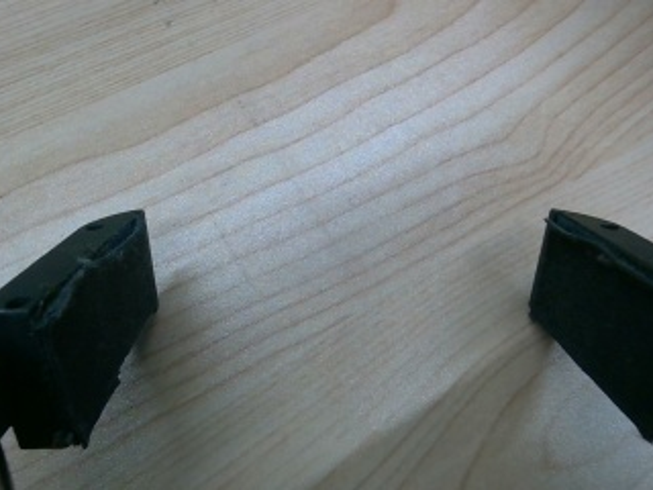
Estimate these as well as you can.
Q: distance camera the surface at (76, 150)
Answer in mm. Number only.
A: 113
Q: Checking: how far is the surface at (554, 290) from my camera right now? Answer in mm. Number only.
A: 84
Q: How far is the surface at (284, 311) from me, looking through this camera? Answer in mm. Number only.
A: 98
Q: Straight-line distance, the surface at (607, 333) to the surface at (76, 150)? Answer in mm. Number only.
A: 124
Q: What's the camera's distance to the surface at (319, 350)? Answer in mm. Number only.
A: 95
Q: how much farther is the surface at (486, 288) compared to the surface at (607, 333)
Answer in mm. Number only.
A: 30
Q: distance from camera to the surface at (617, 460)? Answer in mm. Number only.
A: 88
